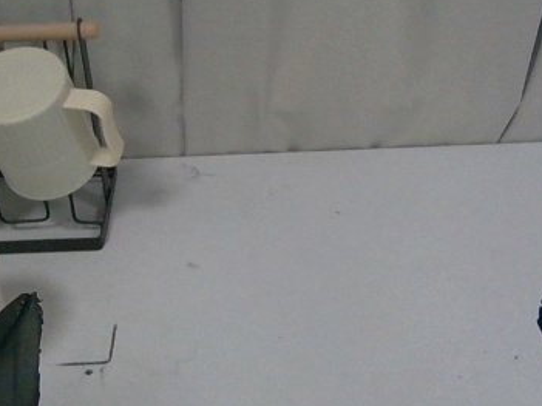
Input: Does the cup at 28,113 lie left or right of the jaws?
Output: left
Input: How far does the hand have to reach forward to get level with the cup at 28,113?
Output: 12.0 in
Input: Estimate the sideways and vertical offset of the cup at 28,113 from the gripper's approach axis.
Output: left by 5.4 in, down by 4.5 in
